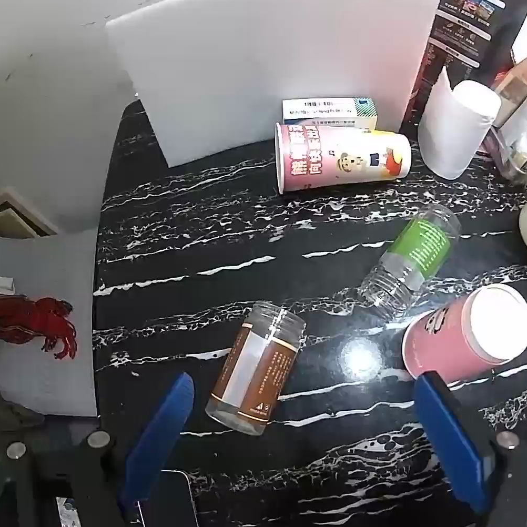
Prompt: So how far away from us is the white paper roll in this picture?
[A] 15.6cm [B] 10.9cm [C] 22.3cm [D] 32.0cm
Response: [D]

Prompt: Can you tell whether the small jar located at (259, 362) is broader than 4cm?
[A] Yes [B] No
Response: [A]

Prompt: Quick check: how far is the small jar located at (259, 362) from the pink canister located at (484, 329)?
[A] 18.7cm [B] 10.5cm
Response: [A]

